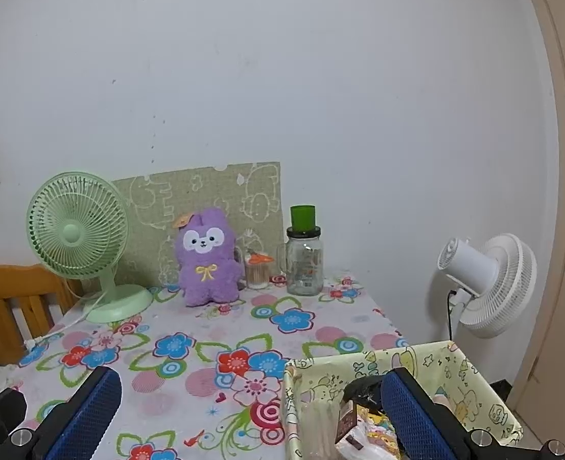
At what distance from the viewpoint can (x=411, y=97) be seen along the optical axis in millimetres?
758

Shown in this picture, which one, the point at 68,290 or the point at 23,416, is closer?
the point at 23,416

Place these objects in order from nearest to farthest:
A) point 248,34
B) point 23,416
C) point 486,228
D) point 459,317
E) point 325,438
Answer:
point 23,416 < point 325,438 < point 248,34 < point 459,317 < point 486,228

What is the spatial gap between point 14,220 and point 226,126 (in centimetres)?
65.5

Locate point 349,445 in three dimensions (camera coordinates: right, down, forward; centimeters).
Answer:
(5.0, 14.2, 17.3)

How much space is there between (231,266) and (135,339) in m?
0.255

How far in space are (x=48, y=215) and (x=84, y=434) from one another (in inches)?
22.37

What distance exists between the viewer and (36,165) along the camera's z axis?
64.5 cm

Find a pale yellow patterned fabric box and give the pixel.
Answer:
(401,441)

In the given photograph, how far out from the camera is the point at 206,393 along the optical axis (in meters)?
0.375

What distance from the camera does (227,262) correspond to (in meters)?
0.663

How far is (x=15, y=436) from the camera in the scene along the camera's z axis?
0.046 m

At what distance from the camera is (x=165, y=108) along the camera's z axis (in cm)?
68.3

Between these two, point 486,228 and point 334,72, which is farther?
point 486,228

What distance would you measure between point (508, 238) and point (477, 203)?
0.185m

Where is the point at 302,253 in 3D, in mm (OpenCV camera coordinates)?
(41, 47, 652)

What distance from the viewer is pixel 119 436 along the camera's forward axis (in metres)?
0.284

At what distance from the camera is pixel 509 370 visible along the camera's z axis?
3.445 feet
